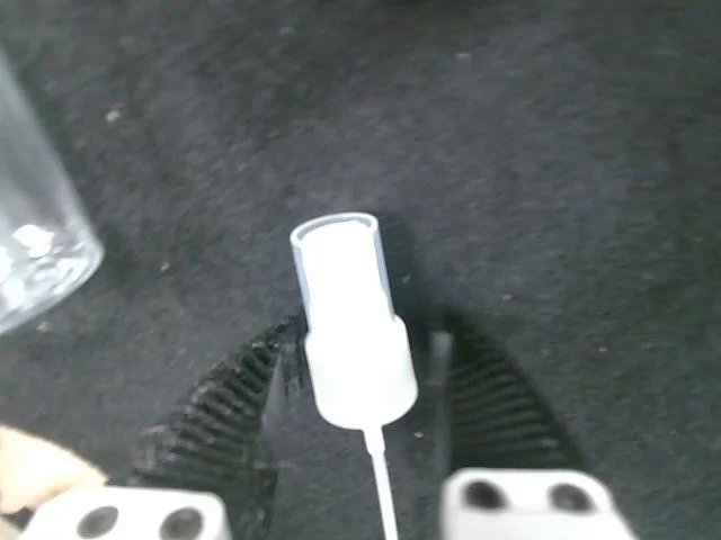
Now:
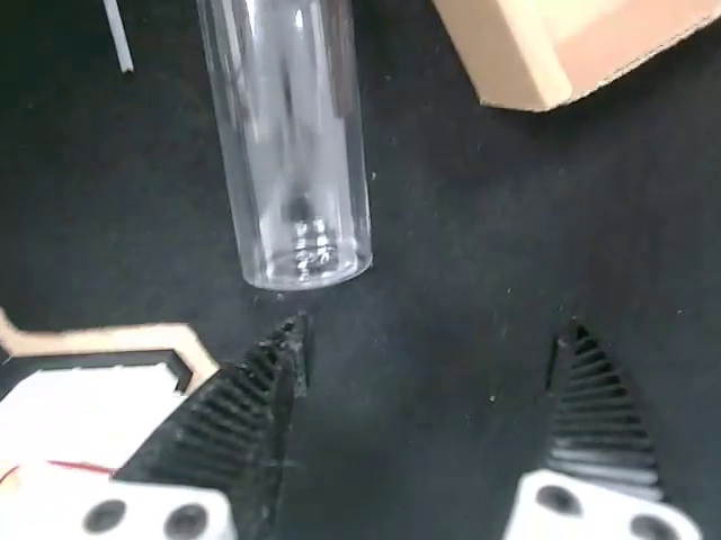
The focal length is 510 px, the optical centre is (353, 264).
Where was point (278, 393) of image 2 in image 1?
on the gripper
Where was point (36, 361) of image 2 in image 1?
out of view
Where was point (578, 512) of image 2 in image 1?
on the gripper
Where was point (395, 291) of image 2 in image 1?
[226, 296]
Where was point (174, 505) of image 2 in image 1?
on the gripper
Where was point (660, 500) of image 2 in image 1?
on the gripper
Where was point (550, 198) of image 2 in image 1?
[458, 115]
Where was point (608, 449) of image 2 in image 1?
on the gripper
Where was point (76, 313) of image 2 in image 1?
out of view
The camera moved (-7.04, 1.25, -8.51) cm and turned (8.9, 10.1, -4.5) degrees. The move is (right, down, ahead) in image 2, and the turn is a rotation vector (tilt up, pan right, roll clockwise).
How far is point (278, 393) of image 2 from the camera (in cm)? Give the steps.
In image 1: it moves with the camera, so can't triangulate
Estimated depth ≈ 10.6 cm
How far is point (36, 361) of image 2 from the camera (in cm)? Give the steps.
In image 1: out of view, so can't triangulate
Estimated depth ≈ 19.5 cm
